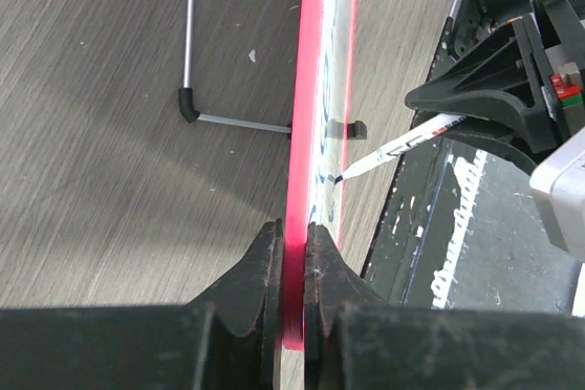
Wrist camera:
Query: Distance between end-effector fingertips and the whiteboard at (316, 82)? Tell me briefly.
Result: The gap between the jaw tips and the whiteboard at (316, 82) is about 0.051 m.
